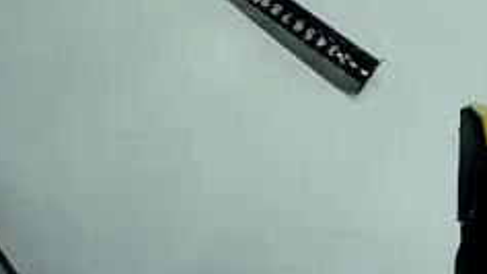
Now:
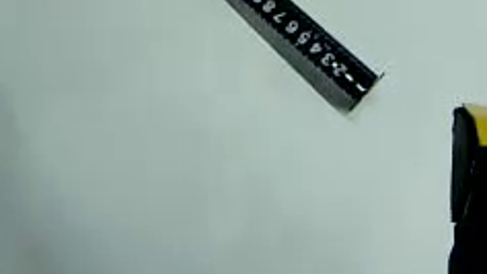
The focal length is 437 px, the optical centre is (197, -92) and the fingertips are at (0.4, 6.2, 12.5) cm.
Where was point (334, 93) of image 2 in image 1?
[341, 79]
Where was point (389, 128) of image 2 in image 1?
[391, 106]
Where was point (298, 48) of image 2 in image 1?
[306, 43]
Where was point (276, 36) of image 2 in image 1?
[286, 34]
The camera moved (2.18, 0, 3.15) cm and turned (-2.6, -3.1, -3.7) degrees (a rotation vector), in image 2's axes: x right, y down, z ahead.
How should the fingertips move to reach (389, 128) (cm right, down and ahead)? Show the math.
Same point in image 1: (391, 106)
Lens distortion: large, but it mostly cancels out here
Without the rotation = (391, 106) rotated by (2.6, 3.1, 3.7) degrees = (403, 100)
Shift in y = 100 - 128 = -28 px
Pixels from centre = 100 - (-92) = 192 px
Depth = (focal length × move down - pixels from centre × move ahead) / shift = (437 × 0 - 192 × 3.15) / (-28) = (0 - 604.8) / (-28) = -604.8 / (-28) = 21.6 cm
Right of the camera ≈ 11.3 cm
Down from the camera ≈ 12.9 cm
From the fingertips = (right, down, depth) - fingertips = (11.3, 12.9, 21.6) - (0.4, 6.2, 12.5) = (10.9, 6.7, 9.1) cm
Between the fingers? no
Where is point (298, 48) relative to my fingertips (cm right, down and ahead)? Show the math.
Same point in image 1: (306, 43)
Lens distortion: small
Without the rotation = (306, 43) rotated by (2.6, 3.1, 3.7) degrees = (321, 31)
Shift in x = 321 - 298 = 23 px
Pixels from centre = 321 - 197 = 124 px
Depth = (focal length × move right - pixels from centre × move ahead) / shift = (437 × 2.18 - 124 × 3.15) / 23 = (952.66 - 390.6) / 23 = 562.06 / 23 = 24.4 cm
Right of the camera ≈ 6.0 cm
Down from the camera ≈ 8.2 cm
From the fingertips = (right, down, depth) - fingertips = (6.0, 8.2, 24.4) - (0.4, 6.2, 12.5) = (5.6, 2.0, 11.9) cm
Between the fingers? no
